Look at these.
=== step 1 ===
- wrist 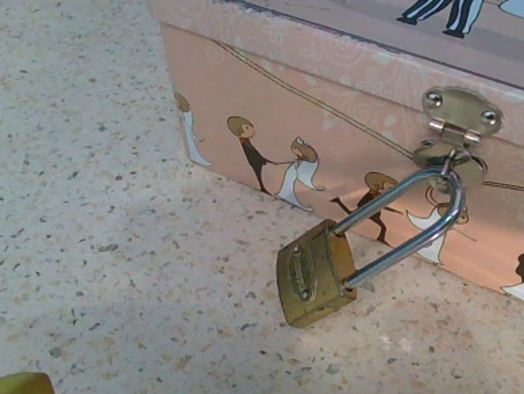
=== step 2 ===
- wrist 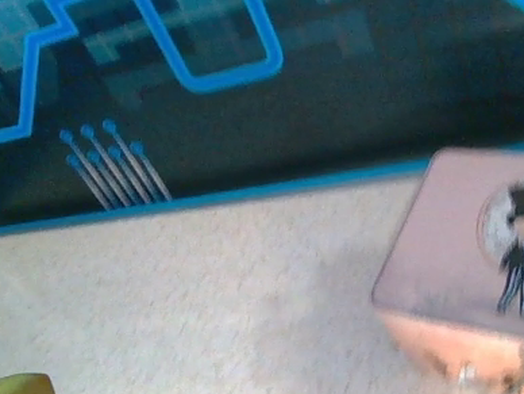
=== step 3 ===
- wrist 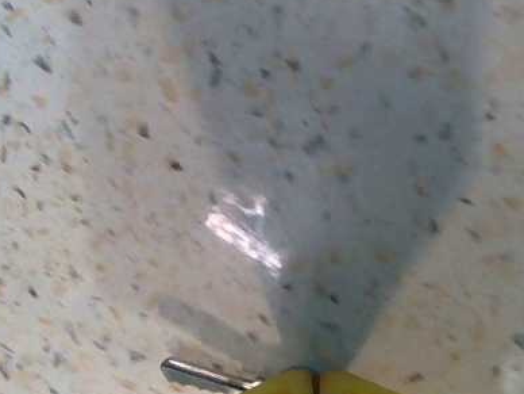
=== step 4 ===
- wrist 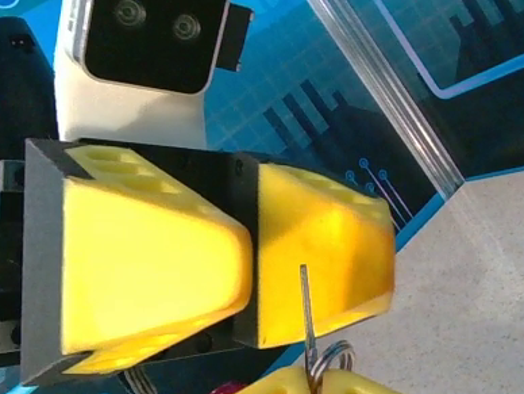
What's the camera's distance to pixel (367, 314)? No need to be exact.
13 cm
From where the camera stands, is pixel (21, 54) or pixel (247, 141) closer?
pixel (21, 54)
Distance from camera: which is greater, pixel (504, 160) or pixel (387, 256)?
pixel (504, 160)
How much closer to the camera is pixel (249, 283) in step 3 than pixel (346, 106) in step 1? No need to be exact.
7 cm
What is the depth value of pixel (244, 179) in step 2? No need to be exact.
71 cm
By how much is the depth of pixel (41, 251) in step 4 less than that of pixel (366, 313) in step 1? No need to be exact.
7 cm
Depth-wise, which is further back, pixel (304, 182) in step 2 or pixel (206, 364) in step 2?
pixel (304, 182) in step 2
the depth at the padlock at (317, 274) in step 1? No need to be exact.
17 cm
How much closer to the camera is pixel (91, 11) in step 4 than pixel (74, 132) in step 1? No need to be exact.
10 cm
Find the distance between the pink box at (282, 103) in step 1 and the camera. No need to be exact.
18 cm
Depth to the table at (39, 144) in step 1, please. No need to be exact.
25 cm
